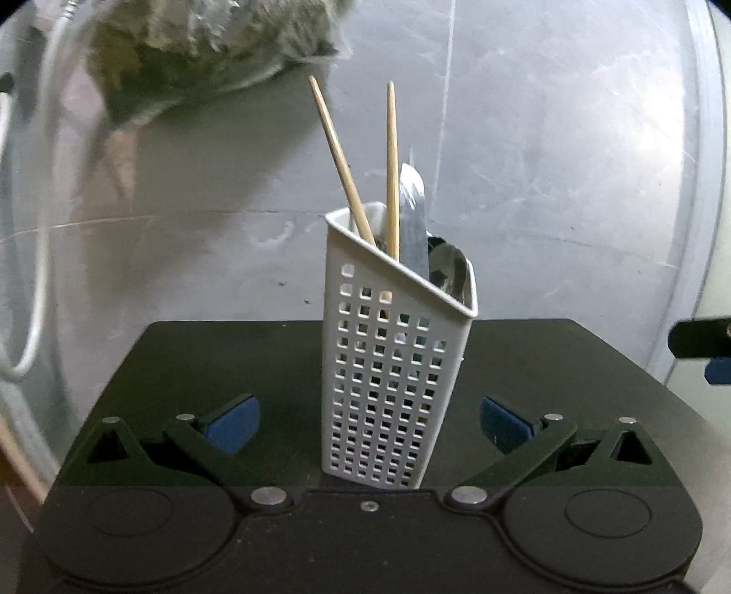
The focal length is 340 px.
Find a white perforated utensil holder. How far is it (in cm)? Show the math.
Location: (394, 335)
Endpoints: (322, 347), (463, 350)
Apparent size = √((463 - 322)² + (350 - 347)²) = 141 px
Actual size ≈ 7.5 cm
Depth = focal length × actual size / apparent size = 340 × 7.5 / 141 = 18.1 cm
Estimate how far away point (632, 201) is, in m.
0.499
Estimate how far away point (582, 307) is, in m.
0.571
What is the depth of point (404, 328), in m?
0.167
